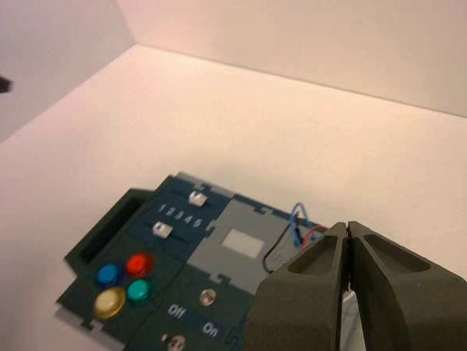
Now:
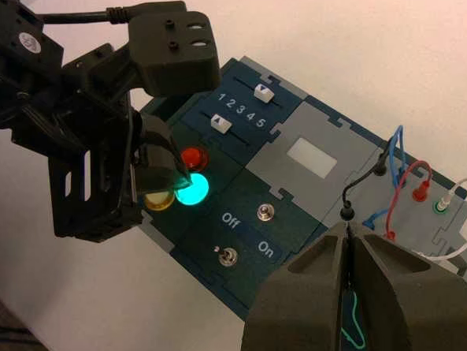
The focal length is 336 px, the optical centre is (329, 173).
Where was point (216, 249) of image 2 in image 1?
[164, 338]
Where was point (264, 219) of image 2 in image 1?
[207, 304]
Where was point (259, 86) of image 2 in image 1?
[193, 193]
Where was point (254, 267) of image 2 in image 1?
[201, 348]
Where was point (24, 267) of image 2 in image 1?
out of view
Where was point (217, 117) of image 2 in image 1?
[159, 225]
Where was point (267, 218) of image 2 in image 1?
[209, 302]
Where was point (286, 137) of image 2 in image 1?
[220, 231]
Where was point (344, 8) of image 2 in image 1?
[263, 121]
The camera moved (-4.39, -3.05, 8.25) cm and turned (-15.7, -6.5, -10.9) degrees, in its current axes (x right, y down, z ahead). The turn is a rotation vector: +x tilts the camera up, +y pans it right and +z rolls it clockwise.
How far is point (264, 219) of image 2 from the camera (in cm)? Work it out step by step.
Same point in image 1: (207, 304)
Lens distortion: small
Corrected for the turn = (207, 304) rotated by (15.7, 6.5, 10.9) degrees = (242, 184)
Parallax in y = 184 - 219 = -35 px
Pixels from centre = 184 - 173 = 11 px
Depth = (focal length * move down - pixels from centre * move ahead) / parallax = (336 * (-3.05) - 11 * 8.25) / (-35) = (-1024.8 - 90.75) / (-35) = -1115.55 / (-35) = 31.9 cm
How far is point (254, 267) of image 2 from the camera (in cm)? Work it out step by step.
Same point in image 1: (201, 348)
Lens distortion: small
Corrected for the turn = (201, 348) rotated by (15.7, 6.5, 10.9) degrees = (233, 220)
Parallax in y = 220 - 267 = -47 px
Pixels from centre = 220 - 173 = 47 px
Depth = (focal length * move down - pixels from centre * move ahead) / parallax = (336 * (-3.05) - 47 * 8.25) / (-47) = (-1024.8 - 387.75) / (-47) = -1412.55 / (-47) = 30.1 cm
